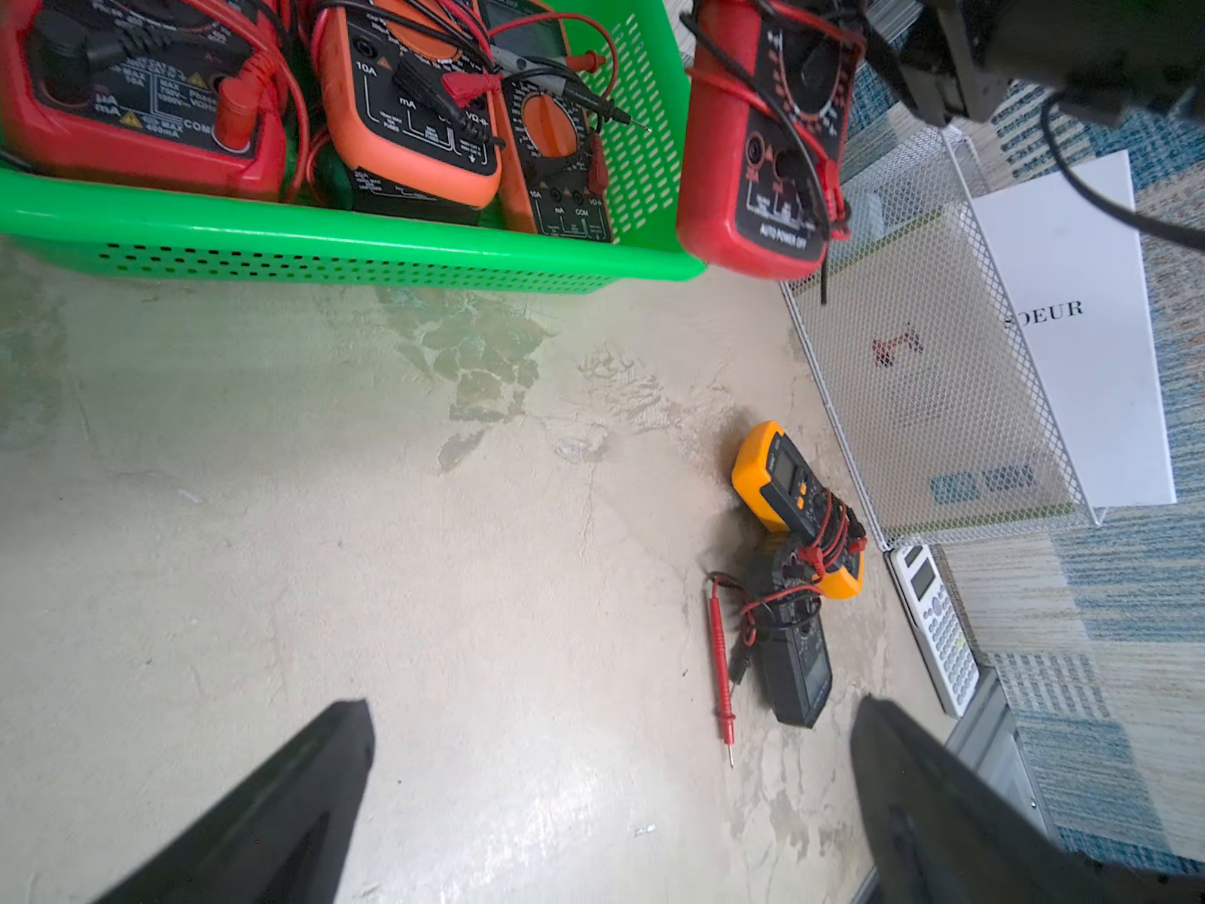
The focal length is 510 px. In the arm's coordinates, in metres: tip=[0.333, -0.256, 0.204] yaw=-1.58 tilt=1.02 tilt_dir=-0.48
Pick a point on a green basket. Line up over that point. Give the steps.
Green basket: pixel (114, 230)
Where the gripper would land: (377, 690)
Gap right in the picture ≈ -0.112 m
Gap up in the picture ≈ 0.115 m
Picture right, in the arm's axes = (cos(yaw), sin(yaw)) = (cos(-1.58), sin(-1.58)) = (-0.009, -1.000)
Picture up, in the arm's axes = (-sin(yaw), cos(yaw)) = (1.000, -0.009)
Move = gap right × picture right + gap up × picture up = -0.112 × (-0.009, -1.000) + 0.115 × (1.000, -0.009) = (0.116, 0.111) m
New position = tip + move = (0.333, -0.256) + (0.116, 0.111) = (0.449, -0.145) m
Length of the move = √(0.116² + 0.111²) = 0.161 m
Already lined up (within 0.02 m)? 0.161 ≥ 0.02, so no
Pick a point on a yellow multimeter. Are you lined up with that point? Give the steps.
Yellow multimeter: pixel (782, 491)
Where the gripper would land: (377, 690)
Gap right in the picture ≈ 0.255 m
Gap up in the picture ≈ 0.123 m
Picture right, in the arm's axes = (cos(yaw), sin(yaw)) = (cos(-1.58), sin(-1.58)) = (-0.009, -1.000)
Picture up, in the arm's axes = (-sin(yaw), cos(yaw)) = (1.000, -0.009)
Move = gap right × picture right + gap up × picture up = 0.255 × (-0.009, -1.000) + 0.123 × (1.000, -0.009) = (0.121, -0.256) m
New position = tip + move = (0.333, -0.256) + (0.121, -0.256) = (0.454, -0.512) m
Length of the move = √(0.121² + (-0.256)²) = 0.283 m
Lined up (within 0.02 m)? 0.283 ≥ 0.02, so no
